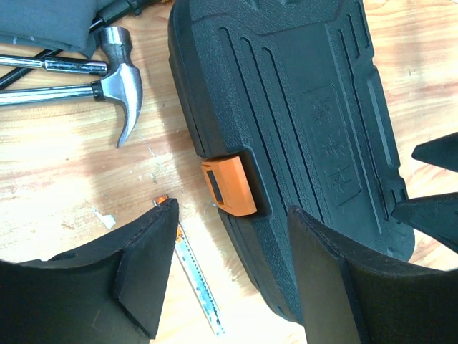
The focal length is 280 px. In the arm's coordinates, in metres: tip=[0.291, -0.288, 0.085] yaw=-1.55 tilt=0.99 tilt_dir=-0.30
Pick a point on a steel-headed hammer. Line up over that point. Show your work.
Steel-headed hammer: pixel (119, 87)
Spot straight below the gripper: (192, 201)
Error right in the image: about -0.057 m
Error up in the image: about 0.072 m
Image right, in the arm's axes = (cos(yaw), sin(yaw)) = (cos(-1.55), sin(-1.55)) = (0.021, -1.000)
Image up, in the arm's axes = (-sin(yaw), cos(yaw)) = (1.000, 0.021)
Move = error right * image right + error up * image up = -0.057 * (0.021, -1.000) + 0.072 * (1.000, 0.021) = (0.071, 0.059) m
Target = tip + move = (0.291, -0.288) + (0.071, 0.059) = (0.362, -0.229) m
Length of the move = sqrt(0.071^2 + 0.059^2) = 0.092 m
Lined up already (within 0.02 m)? 0.092 >= 0.02, so no
